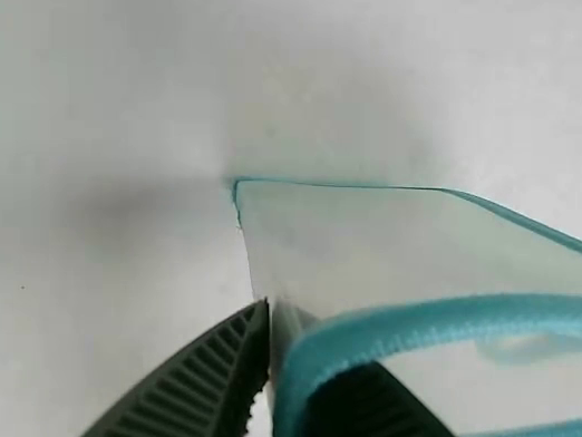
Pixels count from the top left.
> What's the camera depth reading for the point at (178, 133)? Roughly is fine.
0.31 metres
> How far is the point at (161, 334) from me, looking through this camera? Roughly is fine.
0.29 metres
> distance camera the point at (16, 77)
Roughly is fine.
0.31 metres
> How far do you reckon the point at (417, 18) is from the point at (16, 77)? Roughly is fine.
0.26 metres
